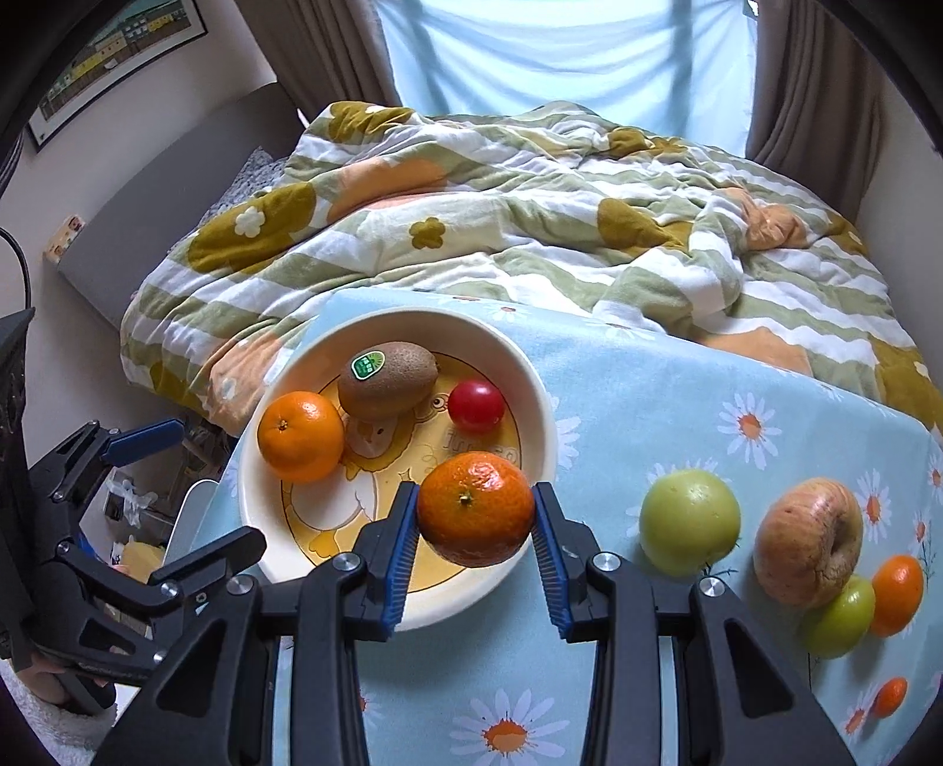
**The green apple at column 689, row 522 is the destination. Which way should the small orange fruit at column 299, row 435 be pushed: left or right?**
Right.

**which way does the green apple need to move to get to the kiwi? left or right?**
Left.

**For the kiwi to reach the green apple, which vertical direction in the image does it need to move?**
Down.

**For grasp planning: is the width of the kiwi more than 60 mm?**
No.

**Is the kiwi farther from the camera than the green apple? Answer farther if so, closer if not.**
Farther.

